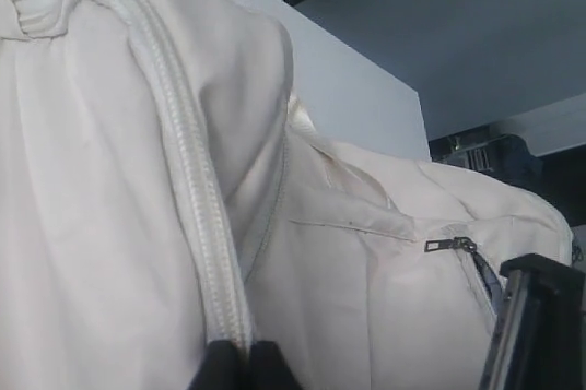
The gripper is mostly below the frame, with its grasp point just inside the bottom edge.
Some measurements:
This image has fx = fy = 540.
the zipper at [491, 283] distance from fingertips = 0.321 m
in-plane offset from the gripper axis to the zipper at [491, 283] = right 0.180 m and down 0.093 m
